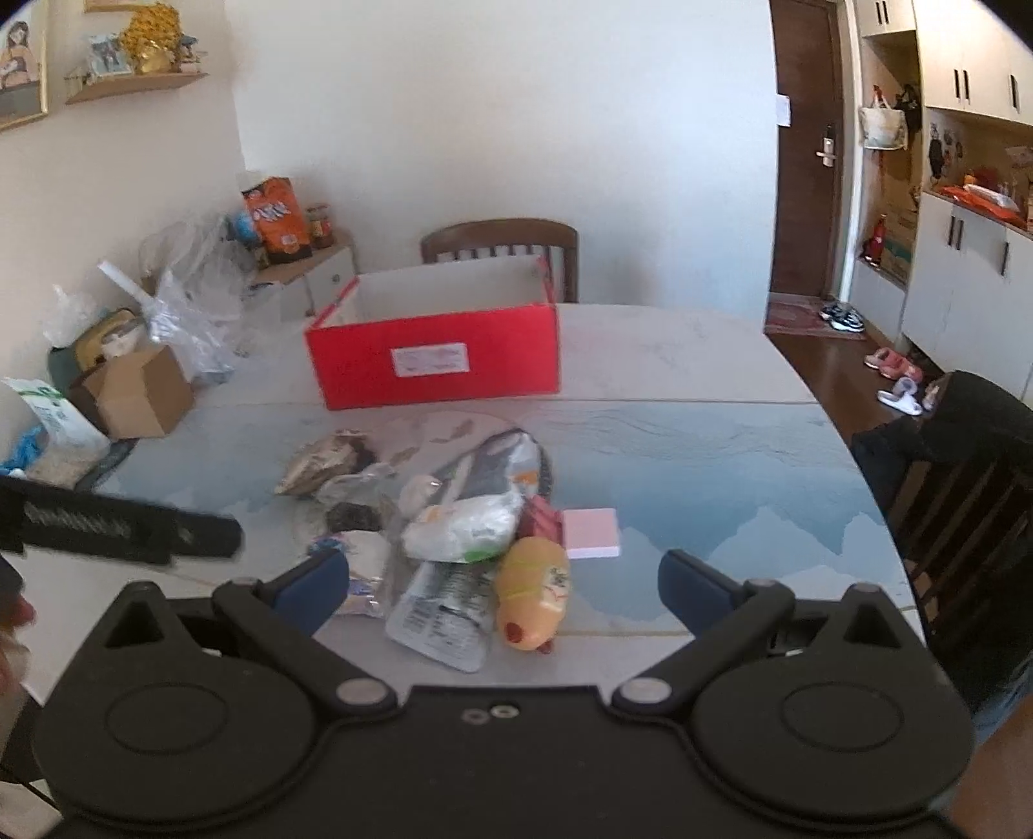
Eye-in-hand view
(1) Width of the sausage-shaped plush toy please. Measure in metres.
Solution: 0.047
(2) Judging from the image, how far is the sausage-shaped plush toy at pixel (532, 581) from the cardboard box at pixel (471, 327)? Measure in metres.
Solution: 0.300
